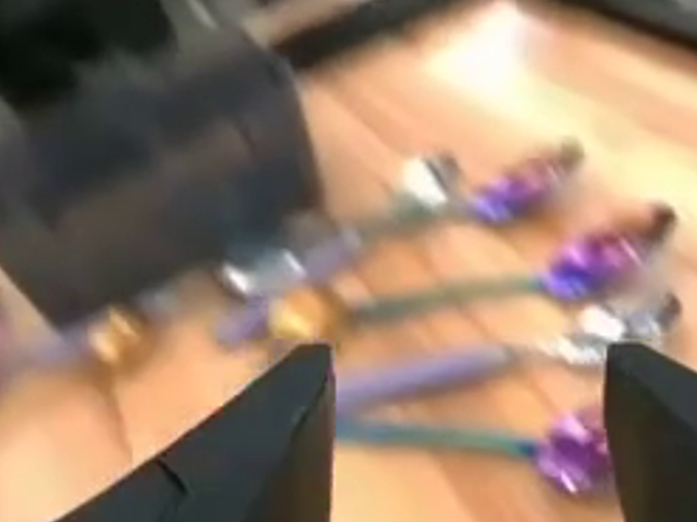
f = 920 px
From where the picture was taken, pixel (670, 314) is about 37.6 cm away.
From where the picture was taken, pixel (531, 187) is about 47.0 cm away.
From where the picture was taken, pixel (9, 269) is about 50.7 cm away.
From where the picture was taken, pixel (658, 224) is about 41.9 cm away.
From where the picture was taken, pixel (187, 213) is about 52.0 cm away.
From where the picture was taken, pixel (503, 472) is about 35.1 cm away.
